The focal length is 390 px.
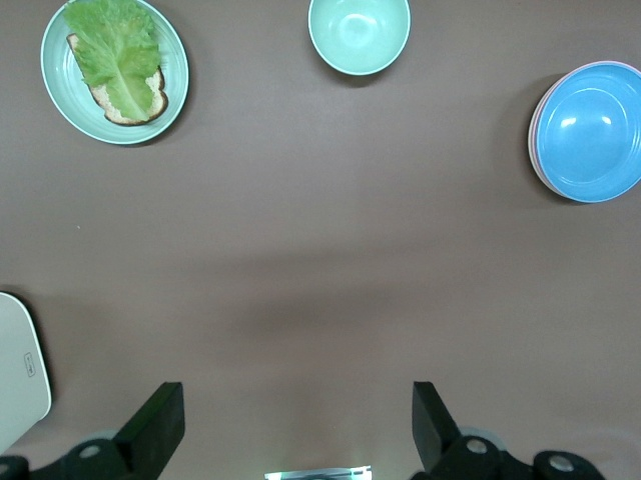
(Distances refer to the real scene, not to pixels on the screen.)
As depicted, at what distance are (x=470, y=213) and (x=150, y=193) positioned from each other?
500 millimetres

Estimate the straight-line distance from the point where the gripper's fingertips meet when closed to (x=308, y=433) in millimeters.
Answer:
588

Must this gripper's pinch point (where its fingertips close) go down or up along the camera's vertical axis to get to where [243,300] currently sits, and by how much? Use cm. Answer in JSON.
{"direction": "down", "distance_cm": 2.9}

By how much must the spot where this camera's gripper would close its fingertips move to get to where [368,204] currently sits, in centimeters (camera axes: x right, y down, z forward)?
(7.9, -12.4, 44.3)

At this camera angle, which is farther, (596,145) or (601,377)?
(601,377)

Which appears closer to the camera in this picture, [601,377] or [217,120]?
[217,120]

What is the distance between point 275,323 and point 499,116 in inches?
18.82

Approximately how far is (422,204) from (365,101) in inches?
7.08

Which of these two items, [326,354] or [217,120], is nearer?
[217,120]

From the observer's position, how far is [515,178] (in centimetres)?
60.7

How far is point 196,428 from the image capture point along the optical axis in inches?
26.60

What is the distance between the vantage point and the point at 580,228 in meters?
0.627

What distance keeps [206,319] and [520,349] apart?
535 mm

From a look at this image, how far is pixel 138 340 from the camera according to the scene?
64.0cm

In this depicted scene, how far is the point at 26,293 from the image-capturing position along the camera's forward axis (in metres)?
0.617

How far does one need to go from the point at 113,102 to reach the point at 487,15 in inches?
21.51

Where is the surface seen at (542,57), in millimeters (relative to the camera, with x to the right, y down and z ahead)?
(325, -278, 572)

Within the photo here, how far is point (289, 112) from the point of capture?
0.576 metres

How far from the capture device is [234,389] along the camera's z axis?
663 mm

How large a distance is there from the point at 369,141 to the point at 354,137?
0.078ft

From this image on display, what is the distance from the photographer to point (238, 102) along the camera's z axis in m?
0.571

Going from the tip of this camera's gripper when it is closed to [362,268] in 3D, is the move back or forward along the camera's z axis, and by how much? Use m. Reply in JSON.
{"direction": "forward", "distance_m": 0.462}

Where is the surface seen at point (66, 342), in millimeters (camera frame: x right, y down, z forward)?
(-426, 163, 637)

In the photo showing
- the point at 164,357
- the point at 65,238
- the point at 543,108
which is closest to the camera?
the point at 543,108

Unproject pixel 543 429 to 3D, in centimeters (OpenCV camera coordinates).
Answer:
(39.9, 33.7, 69.9)

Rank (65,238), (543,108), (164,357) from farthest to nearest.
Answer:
1. (164,357)
2. (65,238)
3. (543,108)

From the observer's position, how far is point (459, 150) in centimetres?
59.5
